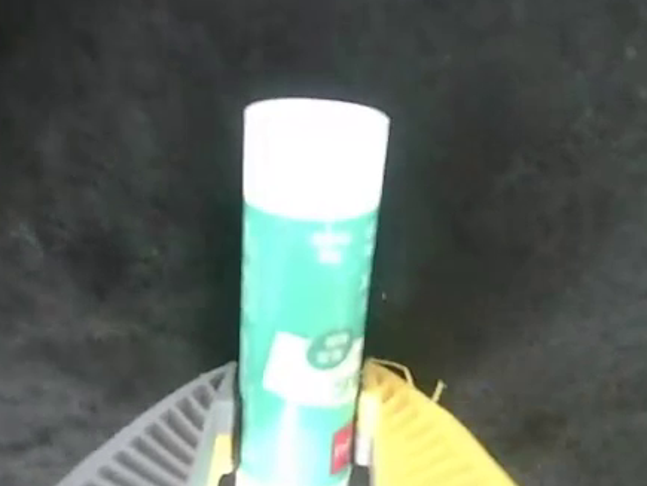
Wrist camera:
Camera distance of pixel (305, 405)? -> 118 millimeters.
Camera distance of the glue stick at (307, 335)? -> 113 millimeters.
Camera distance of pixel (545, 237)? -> 121 millimeters.
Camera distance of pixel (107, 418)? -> 136 millimeters.
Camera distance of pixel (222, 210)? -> 116 millimeters.
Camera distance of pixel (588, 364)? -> 134 millimeters.
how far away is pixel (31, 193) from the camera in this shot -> 113 millimeters.
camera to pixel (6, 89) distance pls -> 105 millimeters.
